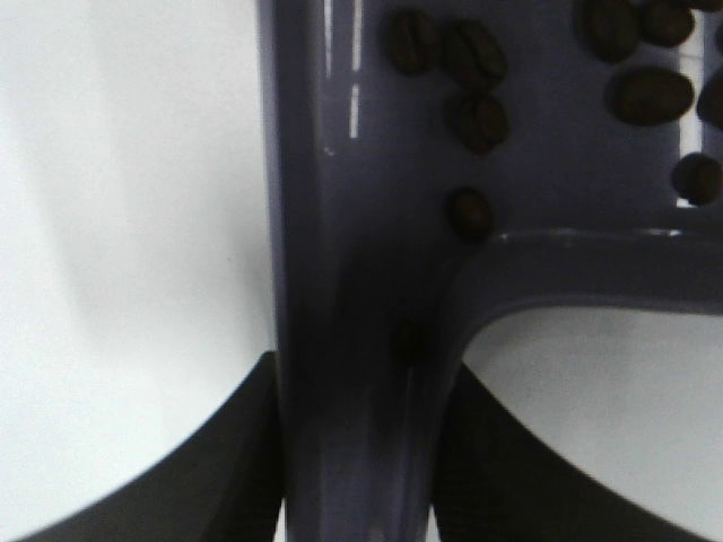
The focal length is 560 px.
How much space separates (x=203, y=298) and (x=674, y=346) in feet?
0.323

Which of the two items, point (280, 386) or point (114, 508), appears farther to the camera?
point (280, 386)

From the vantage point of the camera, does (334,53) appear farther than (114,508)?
Yes

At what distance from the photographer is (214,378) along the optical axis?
0.131 meters

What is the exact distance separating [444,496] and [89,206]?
0.089 meters

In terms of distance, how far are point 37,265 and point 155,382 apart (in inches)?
1.46

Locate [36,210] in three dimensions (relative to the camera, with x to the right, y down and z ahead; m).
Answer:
(-0.066, -0.007, 0.115)

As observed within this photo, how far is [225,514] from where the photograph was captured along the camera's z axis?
2.50 inches

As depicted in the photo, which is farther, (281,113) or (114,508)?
(281,113)

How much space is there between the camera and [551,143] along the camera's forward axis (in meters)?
0.106

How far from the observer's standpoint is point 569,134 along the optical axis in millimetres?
106

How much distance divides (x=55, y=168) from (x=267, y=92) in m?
0.045

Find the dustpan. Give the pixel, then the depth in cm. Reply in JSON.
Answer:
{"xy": [339, 215], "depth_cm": 11.2}

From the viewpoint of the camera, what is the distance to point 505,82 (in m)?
0.103

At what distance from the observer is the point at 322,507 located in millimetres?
131

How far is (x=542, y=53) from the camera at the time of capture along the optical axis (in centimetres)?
10.1

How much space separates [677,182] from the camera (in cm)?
10.8

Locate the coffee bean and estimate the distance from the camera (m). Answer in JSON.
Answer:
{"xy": [477, 54], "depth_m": 0.099}

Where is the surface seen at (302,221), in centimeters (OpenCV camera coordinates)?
(-1.2, -0.5, 11.3)
